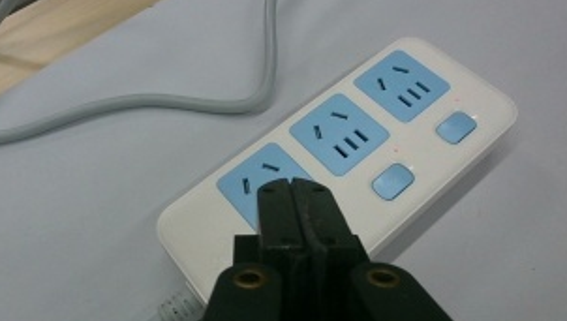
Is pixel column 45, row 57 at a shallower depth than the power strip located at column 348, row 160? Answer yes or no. no
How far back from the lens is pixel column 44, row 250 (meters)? Pixel column 44, row 250 sits about 0.193 m away.
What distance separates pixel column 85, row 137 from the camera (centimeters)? About 22.7 cm from the camera.
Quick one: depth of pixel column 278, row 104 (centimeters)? Around 23.8 cm.
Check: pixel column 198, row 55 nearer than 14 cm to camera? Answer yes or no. no
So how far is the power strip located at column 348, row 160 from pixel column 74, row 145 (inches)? I'd say 6.1 in.
